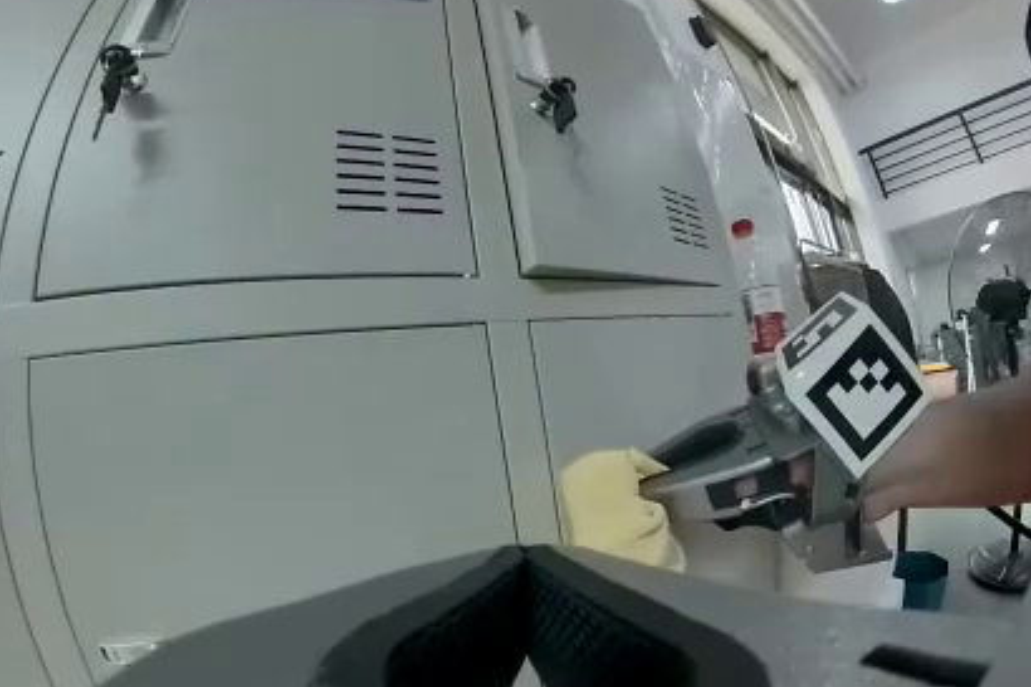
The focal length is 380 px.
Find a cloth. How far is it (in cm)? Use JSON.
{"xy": [617, 507], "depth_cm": 22.3}
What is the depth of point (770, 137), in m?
2.443
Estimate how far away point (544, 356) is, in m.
0.257
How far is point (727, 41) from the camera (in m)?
2.942
